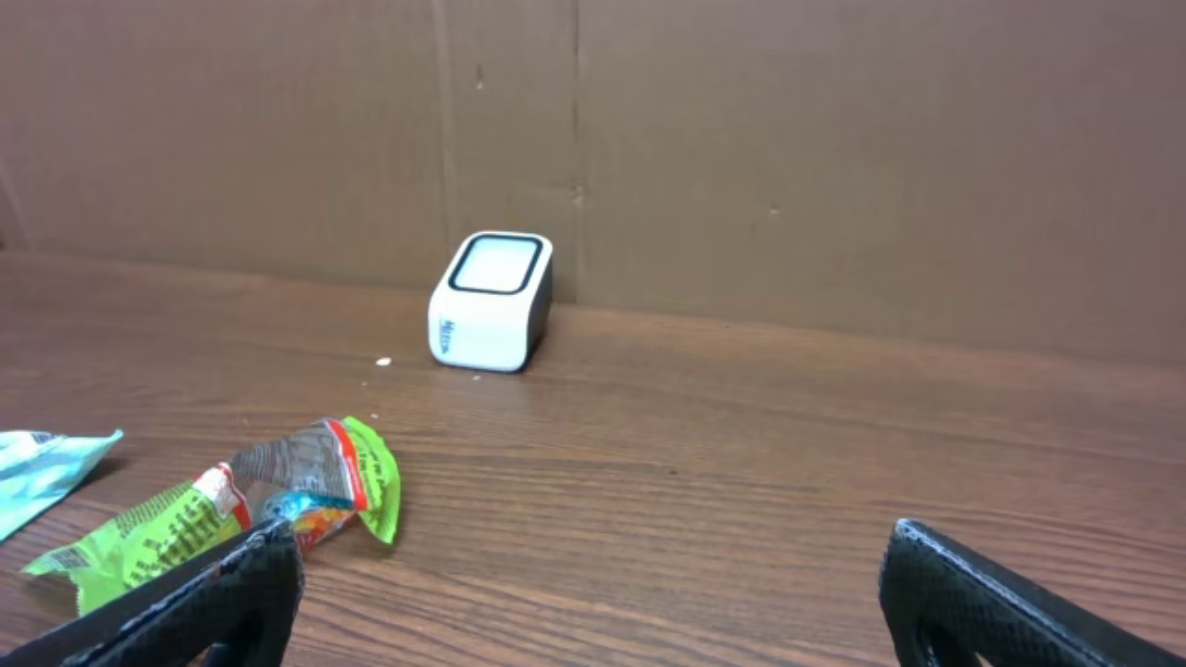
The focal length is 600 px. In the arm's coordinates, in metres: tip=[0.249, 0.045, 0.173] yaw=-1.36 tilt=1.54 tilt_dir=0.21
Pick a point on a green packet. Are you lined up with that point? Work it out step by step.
Green packet: at (221, 515)
Where the gripper would land, going straight down: below the image
Offset right in the image ≈ -0.175 m
Offset up in the image ≈ 0.146 m
Image right, in the arm's axes = (cos(yaw), sin(yaw)) = (cos(-1.36), sin(-1.36)) = (0.209, -0.978)
Image up, in the arm's axes = (-sin(yaw), cos(yaw)) = (0.978, 0.209)
Move = offset right * image right + offset up * image up = -0.175 * (0.209, -0.978) + 0.146 * (0.978, 0.209) = (0.106, 0.202) m
New position = tip + move = (0.249, 0.045) + (0.106, 0.202) = (0.355, 0.247) m
Length of the move = sqrt(0.106^2 + 0.202^2) = 0.228 m
Lined up (within 0.02 m)? 0.228 >= 0.02, so no
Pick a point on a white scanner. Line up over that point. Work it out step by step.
White scanner: at (493, 302)
Where the gripper would land, going straight down: below the image
Offset right in the image ≈ -0.081 m
Offset up in the image ≈ 0.398 m
Image right, in the arm's axes = (cos(yaw), sin(yaw)) = (cos(-1.36), sin(-1.36)) = (0.209, -0.978)
Image up, in the arm's axes = (-sin(yaw), cos(yaw)) = (0.978, 0.209)
Move = offset right * image right + offset up * image up = -0.081 * (0.209, -0.978) + 0.398 * (0.978, 0.209) = (0.372, 0.162) m
New position = tip + move = (0.249, 0.045) + (0.372, 0.162) = (0.621, 0.207) m
Length of the move = sqrt(0.372^2 + 0.162^2) = 0.406 m
Already lined up (within 0.02 m)? 0.406 >= 0.02, so no
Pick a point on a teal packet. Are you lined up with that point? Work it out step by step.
Teal packet: at (45, 462)
Where the gripper would land, going straight down: below the image
Offset right in the image ≈ -0.334 m
Offset up in the image ≈ 0.221 m
Image right, in the arm's axes = (cos(yaw), sin(yaw)) = (cos(-1.36), sin(-1.36)) = (0.209, -0.978)
Image up, in the arm's axes = (-sin(yaw), cos(yaw)) = (0.978, 0.209)
Move = offset right * image right + offset up * image up = -0.334 * (0.209, -0.978) + 0.221 * (0.978, 0.209) = (0.146, 0.373) m
New position = tip + move = (0.249, 0.045) + (0.146, 0.373) = (0.395, 0.418) m
Length of the move = sqrt(0.146^2 + 0.373^2) = 0.401 m
Lined up (within 0.02 m)? 0.401 >= 0.02, so no
